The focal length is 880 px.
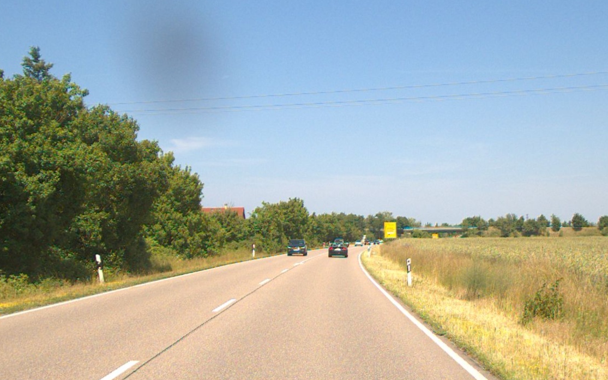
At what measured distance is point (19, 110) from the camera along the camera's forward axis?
30.4 meters

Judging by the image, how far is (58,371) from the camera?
34.4ft

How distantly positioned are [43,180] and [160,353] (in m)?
19.0

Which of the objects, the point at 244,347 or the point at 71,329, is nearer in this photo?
the point at 244,347

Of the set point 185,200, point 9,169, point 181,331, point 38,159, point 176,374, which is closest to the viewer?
point 176,374

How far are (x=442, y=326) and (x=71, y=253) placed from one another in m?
26.6

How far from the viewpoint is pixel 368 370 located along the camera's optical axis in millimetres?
10486

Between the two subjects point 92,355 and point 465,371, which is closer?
point 465,371

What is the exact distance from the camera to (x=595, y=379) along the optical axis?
392 inches

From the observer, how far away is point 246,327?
15.7 m

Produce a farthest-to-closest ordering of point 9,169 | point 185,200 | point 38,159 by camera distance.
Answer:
point 185,200 > point 38,159 > point 9,169

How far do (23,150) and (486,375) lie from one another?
22.4m

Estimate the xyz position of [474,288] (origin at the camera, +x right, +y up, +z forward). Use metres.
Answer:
(4.93, -2.70, 25.26)

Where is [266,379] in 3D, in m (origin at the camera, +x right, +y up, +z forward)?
(-0.42, -2.03, 9.87)

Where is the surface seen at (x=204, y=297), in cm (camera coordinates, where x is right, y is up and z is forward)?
(-275, -284, 2438)

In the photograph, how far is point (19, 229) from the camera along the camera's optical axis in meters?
29.2

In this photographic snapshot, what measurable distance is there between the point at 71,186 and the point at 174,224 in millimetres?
27074

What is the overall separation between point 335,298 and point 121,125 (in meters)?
22.4

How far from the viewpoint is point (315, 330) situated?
15.3 meters

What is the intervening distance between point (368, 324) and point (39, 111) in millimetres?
18291

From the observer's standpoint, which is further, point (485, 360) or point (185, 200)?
point (185, 200)

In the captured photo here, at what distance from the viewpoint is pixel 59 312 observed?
1898 cm

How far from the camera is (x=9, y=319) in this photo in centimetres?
1729
